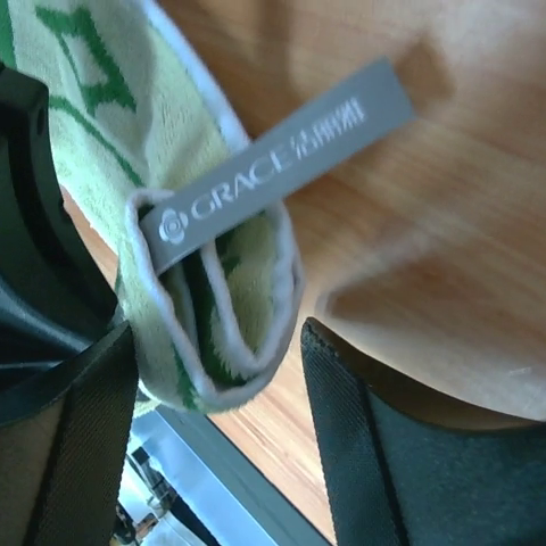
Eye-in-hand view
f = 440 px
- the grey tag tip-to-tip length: 6.4 cm
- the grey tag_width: 1.3 cm
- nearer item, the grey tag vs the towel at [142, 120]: the grey tag
